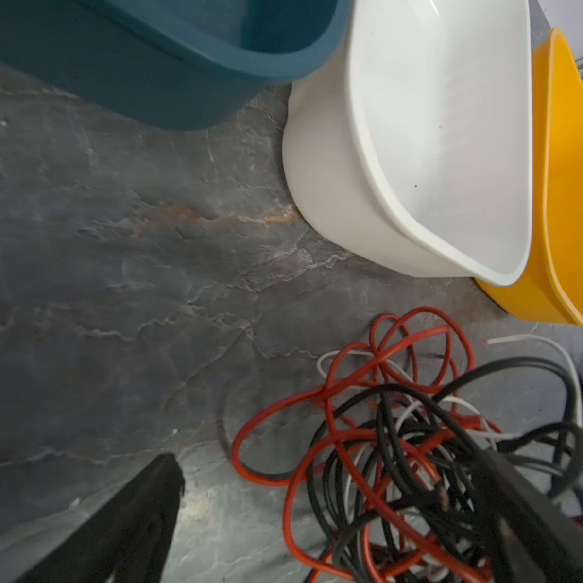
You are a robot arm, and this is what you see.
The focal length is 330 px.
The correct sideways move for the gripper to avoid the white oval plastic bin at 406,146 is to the left.
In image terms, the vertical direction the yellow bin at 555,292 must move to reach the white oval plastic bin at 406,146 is up.
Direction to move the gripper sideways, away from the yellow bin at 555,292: left.
